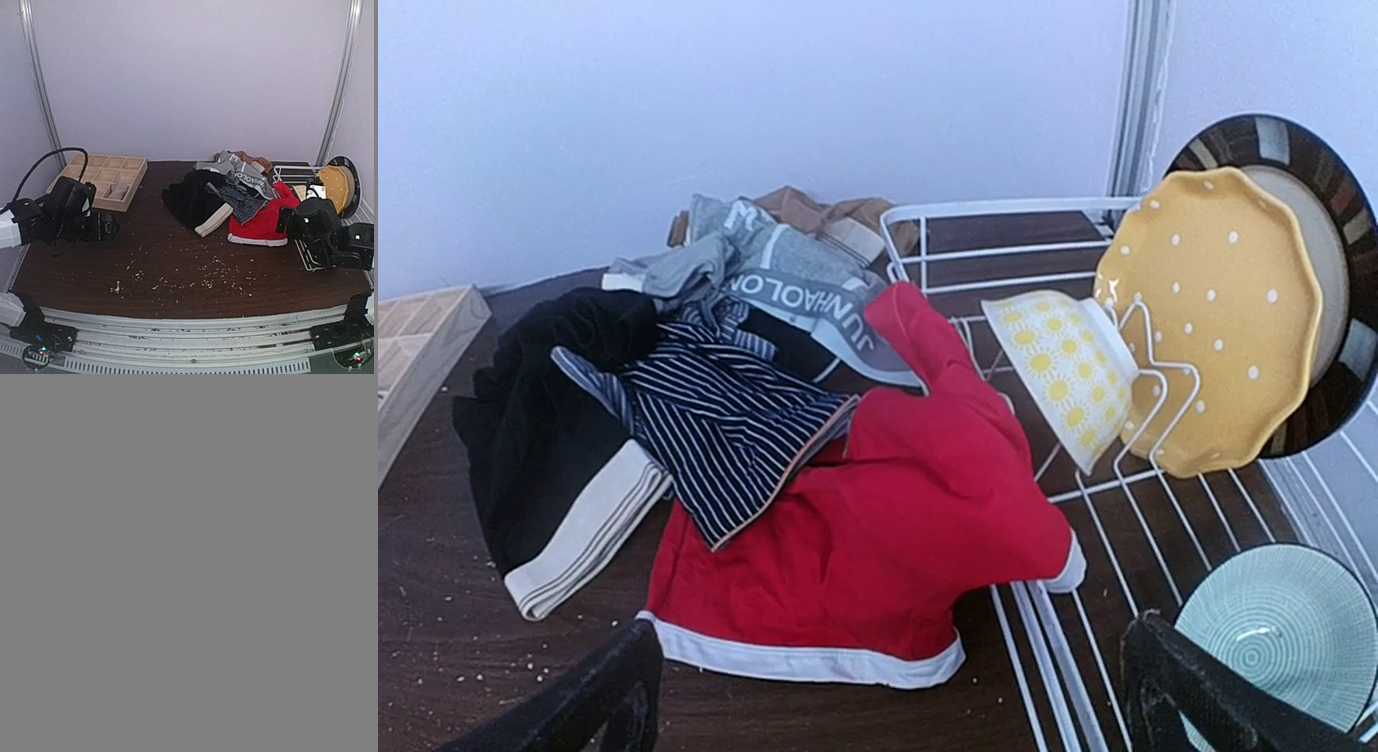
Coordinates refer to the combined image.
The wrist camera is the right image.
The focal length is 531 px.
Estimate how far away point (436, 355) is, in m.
0.44
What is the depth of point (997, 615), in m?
0.27
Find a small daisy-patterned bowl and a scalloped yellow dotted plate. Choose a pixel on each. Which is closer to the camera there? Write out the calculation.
Small daisy-patterned bowl: at (1058, 369), depth ≈ 25.3 cm
Scalloped yellow dotted plate: at (1214, 299), depth ≈ 28.6 cm
Depths: 25.3 < 28.6
Closer to the camera: small daisy-patterned bowl
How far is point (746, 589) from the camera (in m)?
0.28
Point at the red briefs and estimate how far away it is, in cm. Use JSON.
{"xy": [878, 535], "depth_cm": 21.4}
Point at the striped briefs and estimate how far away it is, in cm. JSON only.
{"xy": [714, 425], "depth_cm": 33.3}
